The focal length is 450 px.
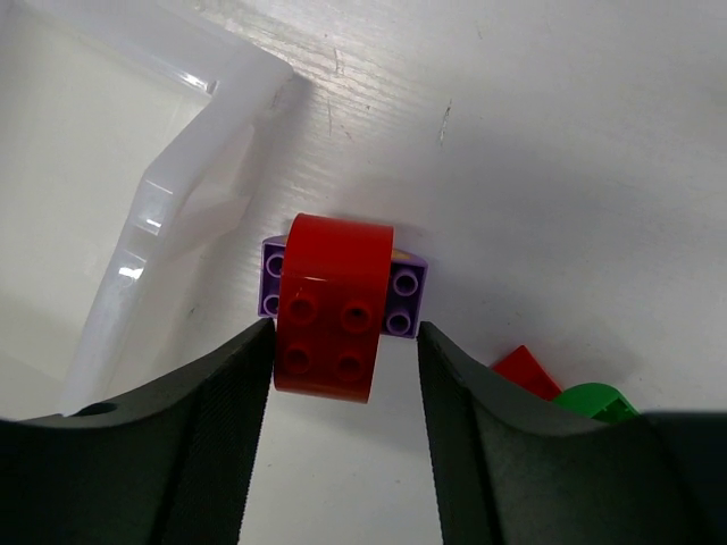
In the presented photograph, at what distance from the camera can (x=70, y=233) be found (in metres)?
0.19

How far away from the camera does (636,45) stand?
6.16 inches

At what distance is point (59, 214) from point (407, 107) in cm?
15.0

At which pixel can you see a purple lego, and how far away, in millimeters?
(406,293), 165 millimeters

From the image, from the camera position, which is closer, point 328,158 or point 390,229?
point 390,229

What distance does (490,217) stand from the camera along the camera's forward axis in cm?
17.8

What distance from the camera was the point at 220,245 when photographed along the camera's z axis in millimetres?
187

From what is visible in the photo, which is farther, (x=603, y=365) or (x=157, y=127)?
(x=603, y=365)

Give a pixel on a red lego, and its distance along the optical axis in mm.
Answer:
(332, 307), 132 mm

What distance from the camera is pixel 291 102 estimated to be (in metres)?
0.17

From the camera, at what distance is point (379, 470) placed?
21.7 centimetres

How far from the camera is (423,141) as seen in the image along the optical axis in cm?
17.1

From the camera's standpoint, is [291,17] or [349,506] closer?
[291,17]

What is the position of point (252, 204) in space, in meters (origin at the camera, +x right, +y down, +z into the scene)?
(-0.045, -0.029, 0.181)

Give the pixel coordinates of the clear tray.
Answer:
(170, 204)

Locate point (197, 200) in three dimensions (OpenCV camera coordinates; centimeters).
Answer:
(-4.5, -2.0, 12.1)

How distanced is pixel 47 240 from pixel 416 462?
195 mm

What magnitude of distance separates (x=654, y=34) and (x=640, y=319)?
10.9 cm

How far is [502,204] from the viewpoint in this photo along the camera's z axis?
17.6cm
